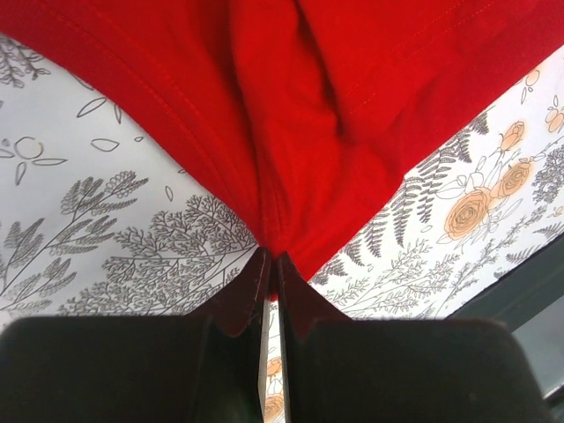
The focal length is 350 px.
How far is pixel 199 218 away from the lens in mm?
160

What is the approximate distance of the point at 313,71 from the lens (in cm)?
13.2

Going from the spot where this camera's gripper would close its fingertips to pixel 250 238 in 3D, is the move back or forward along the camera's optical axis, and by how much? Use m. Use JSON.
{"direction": "forward", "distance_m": 0.028}

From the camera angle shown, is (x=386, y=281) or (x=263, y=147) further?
(x=386, y=281)

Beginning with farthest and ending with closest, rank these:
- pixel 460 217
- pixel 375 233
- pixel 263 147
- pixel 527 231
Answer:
pixel 527 231 > pixel 460 217 > pixel 375 233 > pixel 263 147

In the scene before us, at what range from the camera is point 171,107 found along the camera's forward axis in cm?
12.3

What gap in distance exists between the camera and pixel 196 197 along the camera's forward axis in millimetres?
154

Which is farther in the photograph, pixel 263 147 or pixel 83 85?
pixel 263 147

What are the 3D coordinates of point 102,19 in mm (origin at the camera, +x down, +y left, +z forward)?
(-60, 53, 105)

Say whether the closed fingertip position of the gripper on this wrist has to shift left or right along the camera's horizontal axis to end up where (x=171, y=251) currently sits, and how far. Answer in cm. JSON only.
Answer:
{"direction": "left", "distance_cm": 4.8}

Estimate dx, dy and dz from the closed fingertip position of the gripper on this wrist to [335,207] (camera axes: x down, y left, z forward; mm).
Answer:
(-21, -28, 6)

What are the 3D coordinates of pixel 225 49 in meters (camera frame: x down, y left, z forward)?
(-0.059, 0.018, 0.123)

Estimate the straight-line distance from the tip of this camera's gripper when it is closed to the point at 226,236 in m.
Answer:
0.032

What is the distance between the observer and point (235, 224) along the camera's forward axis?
16.9cm

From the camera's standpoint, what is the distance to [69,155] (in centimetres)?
12.5

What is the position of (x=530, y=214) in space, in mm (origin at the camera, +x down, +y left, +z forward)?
(0, -205, 274)

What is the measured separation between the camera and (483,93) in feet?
0.557

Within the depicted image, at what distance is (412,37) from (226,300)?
128 mm

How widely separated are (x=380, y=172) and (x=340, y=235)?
0.115 ft

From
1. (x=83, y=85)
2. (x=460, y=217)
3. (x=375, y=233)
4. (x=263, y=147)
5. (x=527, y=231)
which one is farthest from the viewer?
(x=527, y=231)

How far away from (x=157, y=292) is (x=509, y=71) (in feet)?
0.686

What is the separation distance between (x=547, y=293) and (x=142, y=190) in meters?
0.439

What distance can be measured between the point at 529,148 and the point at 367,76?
16.2cm

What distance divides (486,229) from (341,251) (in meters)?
0.131

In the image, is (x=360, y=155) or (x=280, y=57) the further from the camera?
(x=360, y=155)

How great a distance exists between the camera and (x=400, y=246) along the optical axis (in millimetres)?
230

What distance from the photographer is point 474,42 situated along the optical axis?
0.157 metres
